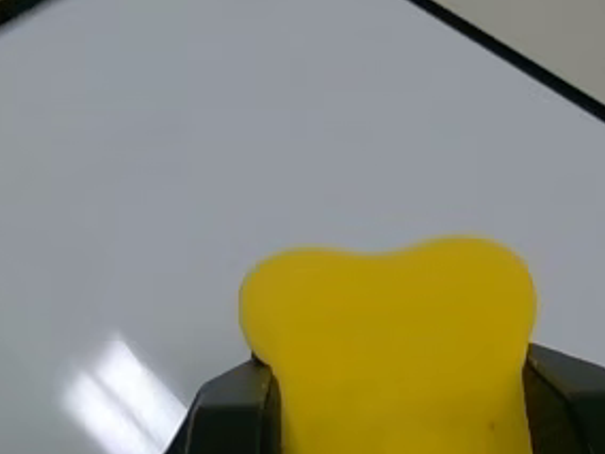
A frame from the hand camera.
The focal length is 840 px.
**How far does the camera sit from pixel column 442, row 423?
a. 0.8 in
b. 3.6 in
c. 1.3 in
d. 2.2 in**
b

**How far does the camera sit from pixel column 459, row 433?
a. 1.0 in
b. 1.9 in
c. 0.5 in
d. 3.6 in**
d

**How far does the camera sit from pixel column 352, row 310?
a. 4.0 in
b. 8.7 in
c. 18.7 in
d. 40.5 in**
a

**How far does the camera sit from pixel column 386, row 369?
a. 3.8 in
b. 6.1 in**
a

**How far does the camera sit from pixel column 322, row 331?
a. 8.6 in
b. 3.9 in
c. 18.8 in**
b

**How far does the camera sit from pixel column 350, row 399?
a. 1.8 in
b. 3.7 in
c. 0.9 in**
b

